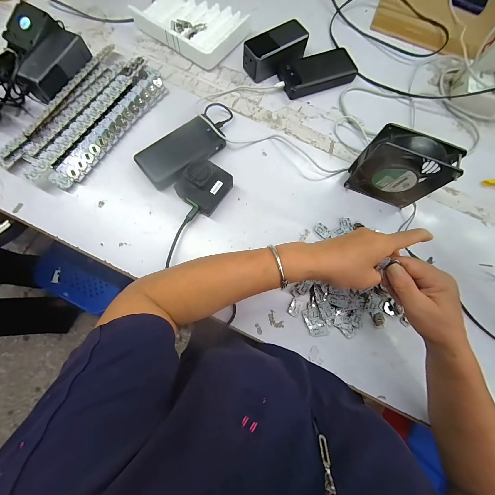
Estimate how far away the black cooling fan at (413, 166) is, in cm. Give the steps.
Edge pixels: (366, 147), (456, 180)
True size ≈ 15.6 cm
Size in the image = √((456 - 366)² + (180 - 147)²) = 96 px
Focal length ≈ 220 px
Distance = focal length × true size / size in the image = 220 × 15.6 / 96 = 35.8 cm
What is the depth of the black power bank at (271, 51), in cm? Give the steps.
Edge pixels: (242, 66), (308, 33)
True size ≈ 15.1 cm
Size in the image = √((308 - 242)² + (66 - 33)²) = 74 px
Distance = focal length × true size / size in the image = 220 × 15.1 / 74 = 44.9 cm
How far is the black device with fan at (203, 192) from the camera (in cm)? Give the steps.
Edge pixels: (184, 169), (224, 198)
True size ≈ 8.4 cm
Size in the image = √((224 - 184)² + (198 - 169)²) = 49 px
Distance = focal length × true size / size in the image = 220 × 8.4 / 49 = 37.7 cm
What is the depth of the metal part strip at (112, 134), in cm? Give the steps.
Edge pixels: (159, 75), (53, 183)
True size ≈ 28.3 cm
Size in the image = √((159 - 53)² + (183 - 75)²) = 151 px
Distance = focal length × true size / size in the image = 220 × 28.3 / 151 = 41.2 cm
